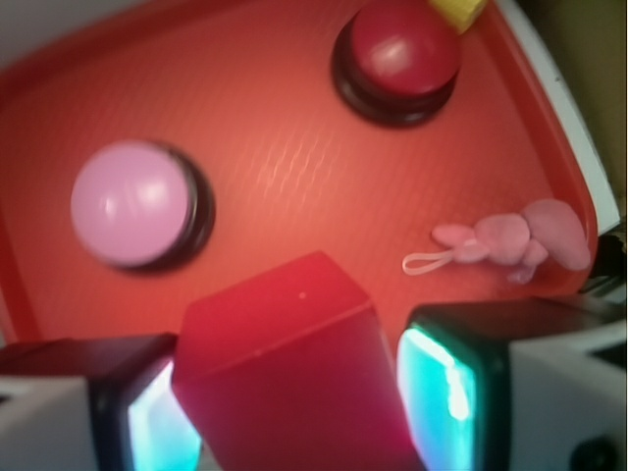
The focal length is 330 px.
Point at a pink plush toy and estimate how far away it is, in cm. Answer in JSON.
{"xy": [520, 240], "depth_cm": 19.1}
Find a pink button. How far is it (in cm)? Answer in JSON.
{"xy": [131, 191], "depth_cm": 18.5}
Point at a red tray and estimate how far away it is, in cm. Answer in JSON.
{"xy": [221, 78], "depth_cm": 22.5}
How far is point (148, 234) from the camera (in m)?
0.19
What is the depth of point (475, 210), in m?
0.22
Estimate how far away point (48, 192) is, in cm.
21.6
